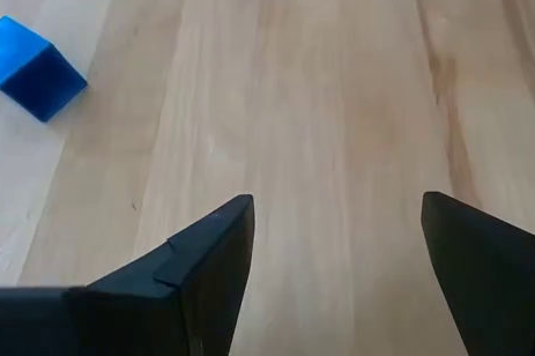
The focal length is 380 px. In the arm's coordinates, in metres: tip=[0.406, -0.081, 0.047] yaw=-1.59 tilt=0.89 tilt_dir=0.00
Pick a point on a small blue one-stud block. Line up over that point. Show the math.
Small blue one-stud block: pixel (10, 56)
Where the gripper would land: (330, 262)
Error right in the image ≈ -0.150 m
Error up in the image ≈ 0.090 m
Image right, in the arm's axes = (cos(yaw), sin(yaw)) = (cos(-1.59), sin(-1.59)) = (-0.019, -1.000)
Image up, in the arm's axes = (-sin(yaw), cos(yaw)) = (1.000, -0.019)
Move = error right × image right + error up × image up = -0.150 × (-0.019, -1.000) + 0.090 × (1.000, -0.019) = (0.093, 0.148) m
Goal = tip + move = (0.406, -0.081) + (0.093, 0.148) = (0.499, 0.067) m
Length of the move = √(0.093² + 0.148²) = 0.175 m
Lined up to begin with (within 0.02 m)? 0.175 ≥ 0.02, so no
